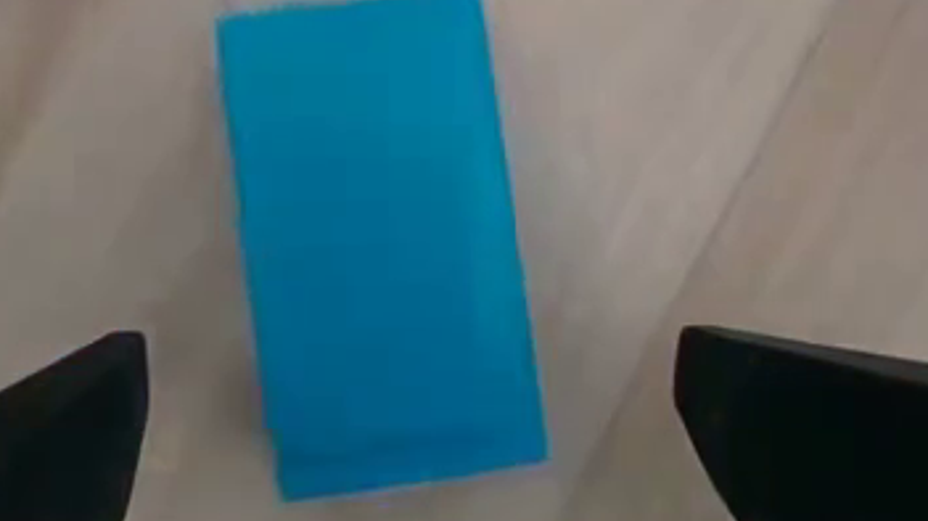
In the real world, the longest dimension of the blue block @ (379, 244) is about 0.062 m.
Measured across, the blue block @ (379, 244) comes to 0.034 m.
The scene depth at the blue block @ (379, 244) is 0.109 m.
